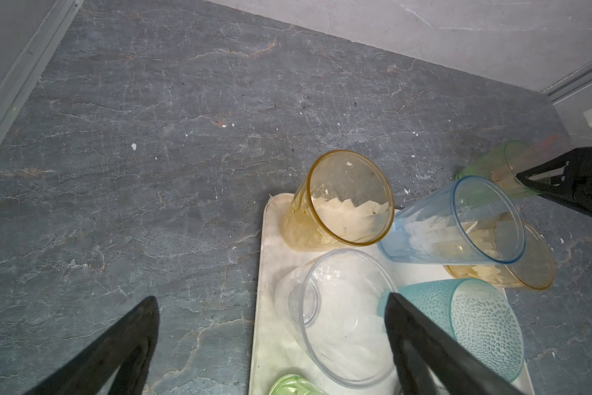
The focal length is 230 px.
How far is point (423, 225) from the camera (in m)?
0.256
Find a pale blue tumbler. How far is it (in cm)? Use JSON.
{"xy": [437, 234], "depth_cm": 24.0}
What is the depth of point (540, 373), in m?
0.328
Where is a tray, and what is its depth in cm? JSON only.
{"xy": [279, 357], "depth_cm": 26.4}
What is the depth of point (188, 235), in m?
0.294
